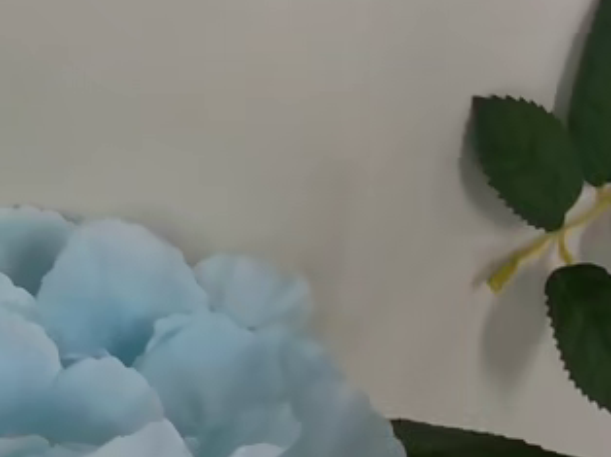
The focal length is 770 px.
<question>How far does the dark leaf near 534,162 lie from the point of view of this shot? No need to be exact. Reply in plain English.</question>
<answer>I'd estimate 21 cm.</answer>
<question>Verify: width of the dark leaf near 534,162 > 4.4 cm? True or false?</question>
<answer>false</answer>
